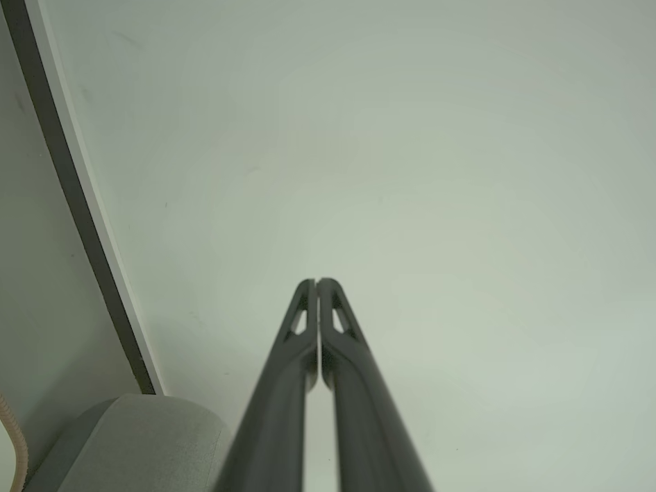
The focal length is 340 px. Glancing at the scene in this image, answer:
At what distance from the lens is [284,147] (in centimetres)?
61.1

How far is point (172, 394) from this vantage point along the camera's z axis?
36.71 inches

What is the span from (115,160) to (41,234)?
19.1 cm

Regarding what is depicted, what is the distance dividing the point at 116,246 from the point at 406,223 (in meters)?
0.609

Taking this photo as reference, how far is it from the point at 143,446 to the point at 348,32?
76.3 cm

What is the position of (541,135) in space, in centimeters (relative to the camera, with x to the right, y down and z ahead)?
(36.9, -19.0, 60.3)

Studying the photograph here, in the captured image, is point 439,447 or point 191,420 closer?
point 191,420

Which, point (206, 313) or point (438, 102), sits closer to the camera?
point (438, 102)

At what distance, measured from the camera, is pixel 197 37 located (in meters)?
0.527

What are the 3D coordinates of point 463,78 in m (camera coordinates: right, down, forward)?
(0.217, -0.270, 0.562)

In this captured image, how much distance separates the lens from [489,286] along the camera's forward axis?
75.4cm

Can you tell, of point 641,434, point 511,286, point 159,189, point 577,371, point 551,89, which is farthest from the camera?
point 641,434

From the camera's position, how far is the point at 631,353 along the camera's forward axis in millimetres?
845

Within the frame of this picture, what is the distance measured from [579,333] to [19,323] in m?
1.166

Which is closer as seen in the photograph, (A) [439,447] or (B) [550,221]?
(B) [550,221]

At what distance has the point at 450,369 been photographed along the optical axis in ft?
2.877

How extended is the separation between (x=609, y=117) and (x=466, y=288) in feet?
1.288

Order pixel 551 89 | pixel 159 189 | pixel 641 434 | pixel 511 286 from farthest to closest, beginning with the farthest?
pixel 641 434 → pixel 511 286 → pixel 159 189 → pixel 551 89

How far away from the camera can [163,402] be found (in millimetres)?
644

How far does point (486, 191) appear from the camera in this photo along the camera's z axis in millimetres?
653

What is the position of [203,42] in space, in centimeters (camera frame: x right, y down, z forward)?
(-19.5, -32.0, 53.1)

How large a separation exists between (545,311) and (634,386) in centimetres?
42.1

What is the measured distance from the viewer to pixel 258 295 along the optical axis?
2.515 ft
